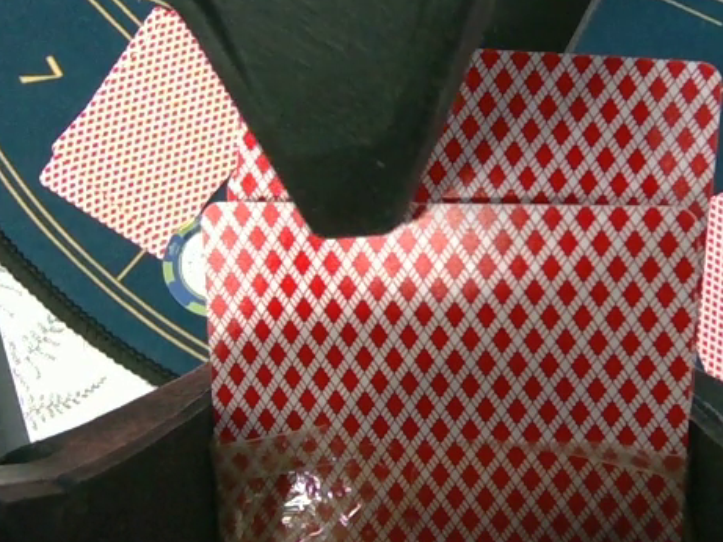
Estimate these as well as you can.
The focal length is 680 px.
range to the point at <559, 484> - 3.4 in
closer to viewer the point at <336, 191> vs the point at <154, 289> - the point at <336, 191>
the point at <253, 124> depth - 2.9 in
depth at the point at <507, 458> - 3.4 in
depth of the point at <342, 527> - 3.6 in
